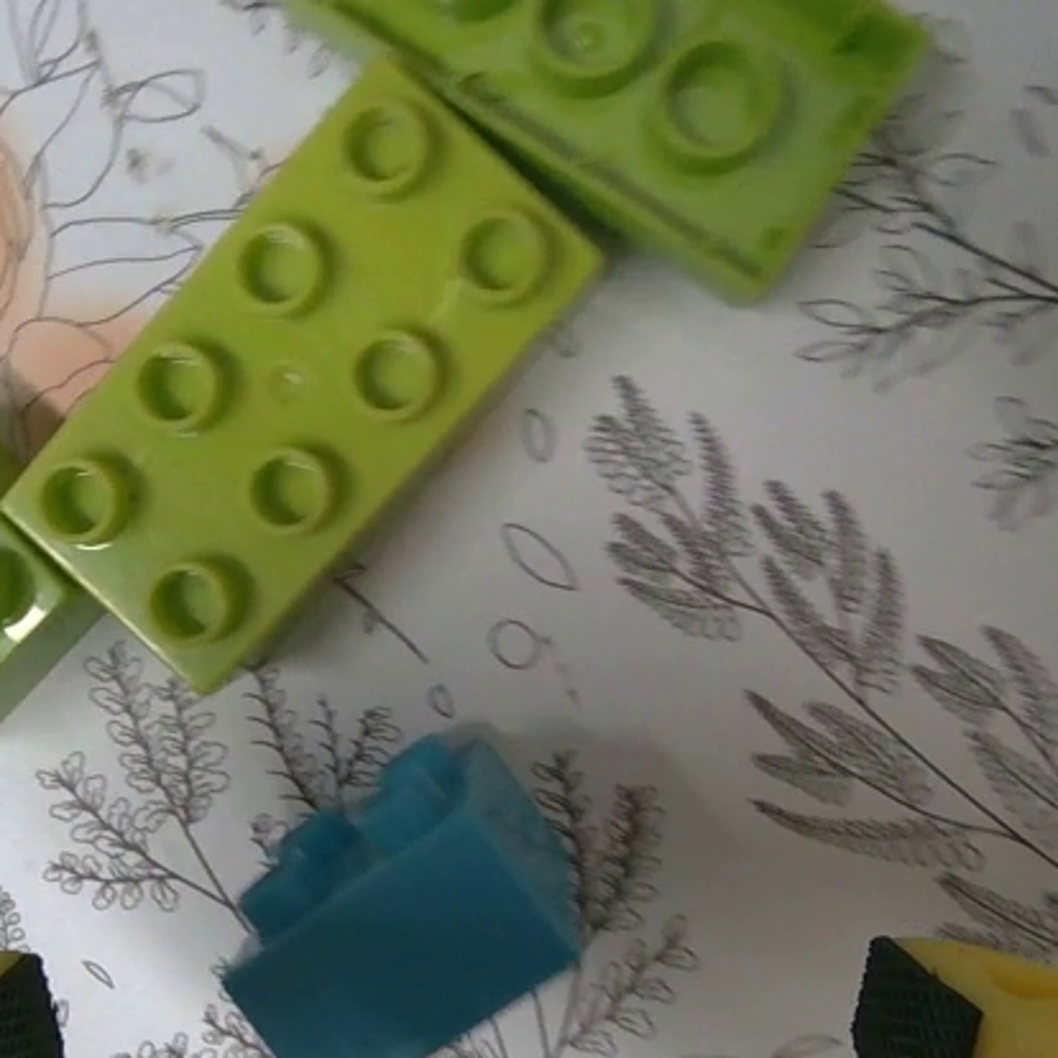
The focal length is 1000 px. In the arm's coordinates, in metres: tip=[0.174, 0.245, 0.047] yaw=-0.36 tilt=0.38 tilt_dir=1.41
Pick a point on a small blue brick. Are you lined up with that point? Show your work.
Small blue brick: pixel (412, 913)
Going straight down, the gripper lands at: (459, 974)
Gap right in the picture ≈ -0.005 m
Gap up in the picture ≈ 0.007 m
Picture right, in the arm's axes = (cos(yaw), sin(yaw)) = (cos(-0.36), sin(-0.36)) = (0.936, -0.352)
Picture up, in the arm's axes = (-sin(yaw), cos(yaw)) = (0.352, 0.936)
Move = gap right · picture right + gap up · picture up = -0.005 · (0.936, -0.352) + 0.007 · (0.352, 0.936) = (-0.002, 0.008) m
New position = tip + move = (0.174, 0.245) + (-0.002, 0.008) = (0.172, 0.253) m
Length of the move = √((-0.002)² + 0.008²) = 0.008 m
Lined up (within 0.02 m)? 0.008 < 0.02, so yes
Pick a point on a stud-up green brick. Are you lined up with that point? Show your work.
Stud-up green brick: pixel (394, 269)
Going straight down, the gripper lands at: (459, 974)
Gap right in the picture ≈ -0.005 m
Gap up in the picture ≈ 0.071 m
Picture right, in the arm's axes = (cos(yaw), sin(yaw)) = (cos(-0.36), sin(-0.36)) = (0.936, -0.352)
Picture up, in the arm's axes = (-sin(yaw), cos(yaw)) = (0.352, 0.936)
Move = gap right · picture right + gap up · picture up = -0.005 · (0.936, -0.352) + 0.071 · (0.352, 0.936) = (0.020, 0.068) m
New position = tip + move = (0.174, 0.245) + (0.020, 0.068) = (0.194, 0.313) m
Length of the move = √(0.020² + 0.068²) = 0.071 m
Lined up (within 0.02 m)? 0.071 ≥ 0.02, so no
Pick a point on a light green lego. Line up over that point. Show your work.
Light green lego: pixel (701, 126)
Going straight down, the gripper lands at: (459, 974)
Gap right in the picture ≈ 0.028 m
Gap up in the picture ≈ 0.087 m
Picture right, in the arm's axes = (cos(yaw), sin(yaw)) = (cos(-0.36), sin(-0.36)) = (0.936, -0.352)
Picture up, in the arm's axes = (-sin(yaw), cos(yaw)) = (0.352, 0.936)
Move = gap right · picture right + gap up · picture up = 0.028 · (0.936, -0.352) + 0.087 · (0.352, 0.936) = (0.057, 0.072) m
New position = tip + move = (0.174, 0.245) + (0.057, 0.072) = (0.231, 0.317) m
Length of the move = √(0.057² + 0.072²) = 0.092 m
Lined up to begin with (within 0.02 m)? 0.092 ≥ 0.02, so no
